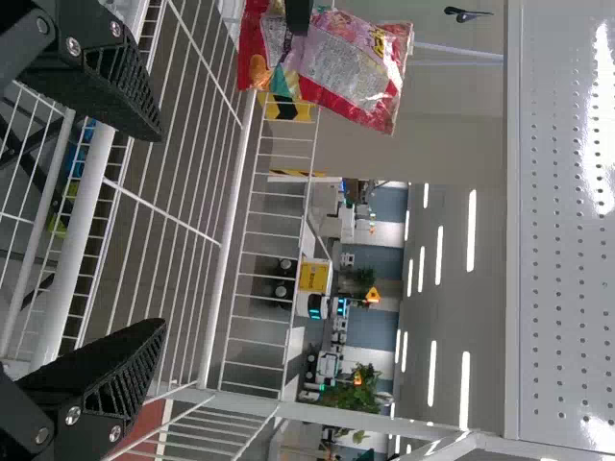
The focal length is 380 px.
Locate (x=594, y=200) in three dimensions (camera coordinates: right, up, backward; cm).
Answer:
(33.8, 3.4, -44.9)

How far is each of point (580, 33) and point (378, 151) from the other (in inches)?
58.00

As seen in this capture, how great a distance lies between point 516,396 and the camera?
0.410 metres

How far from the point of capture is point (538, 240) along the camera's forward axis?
444 mm

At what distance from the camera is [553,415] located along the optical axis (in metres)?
0.403

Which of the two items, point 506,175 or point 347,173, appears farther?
point 347,173

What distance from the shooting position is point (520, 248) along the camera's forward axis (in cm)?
44.3

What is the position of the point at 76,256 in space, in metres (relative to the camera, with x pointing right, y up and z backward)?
(-0.143, -0.018, -0.228)

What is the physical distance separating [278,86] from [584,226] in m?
0.402

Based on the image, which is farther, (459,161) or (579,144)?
(459,161)

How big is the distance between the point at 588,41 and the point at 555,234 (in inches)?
10.67

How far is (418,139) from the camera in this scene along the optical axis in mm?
1783

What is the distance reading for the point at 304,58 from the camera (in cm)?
44.5

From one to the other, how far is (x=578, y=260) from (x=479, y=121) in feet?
4.261

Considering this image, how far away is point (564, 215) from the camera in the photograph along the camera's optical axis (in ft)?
1.469

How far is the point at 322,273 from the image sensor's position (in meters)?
4.733

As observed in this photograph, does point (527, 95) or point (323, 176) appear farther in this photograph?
point (323, 176)

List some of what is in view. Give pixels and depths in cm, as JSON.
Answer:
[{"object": "snack bag", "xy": [351, 72], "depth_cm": 45.7}]
